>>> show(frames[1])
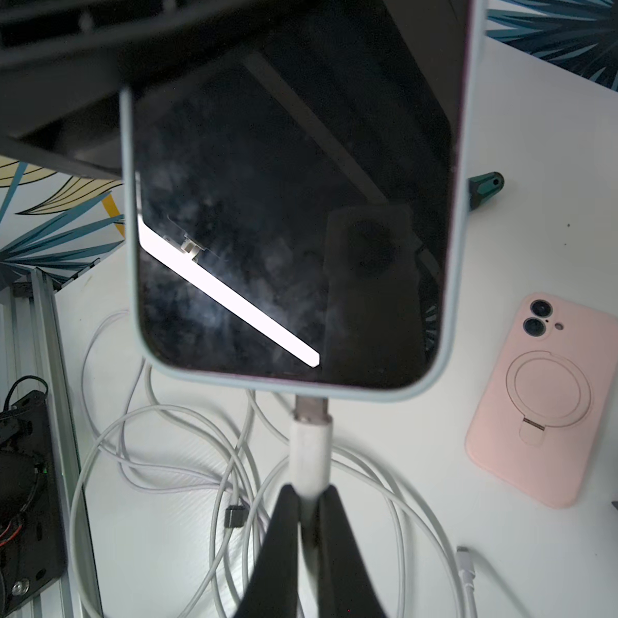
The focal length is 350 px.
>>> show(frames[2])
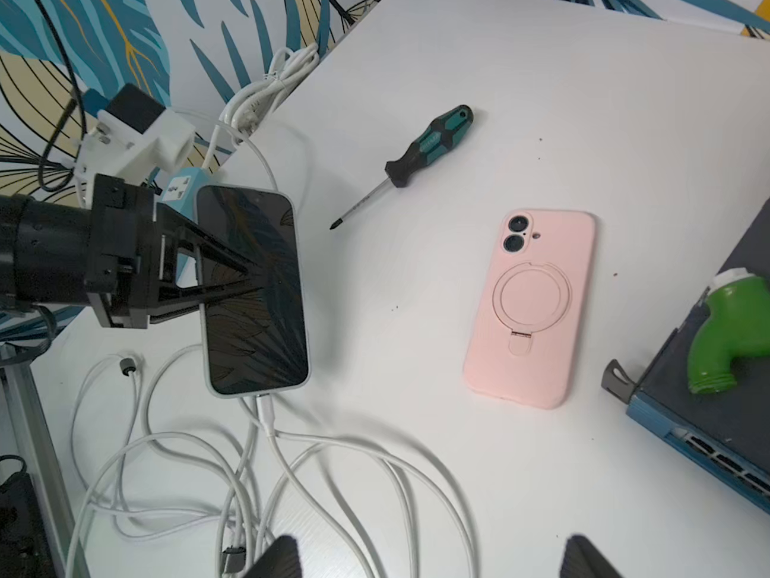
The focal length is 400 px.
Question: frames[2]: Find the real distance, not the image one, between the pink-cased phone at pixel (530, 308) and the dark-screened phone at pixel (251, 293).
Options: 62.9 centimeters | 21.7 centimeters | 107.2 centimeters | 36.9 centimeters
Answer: 21.7 centimeters

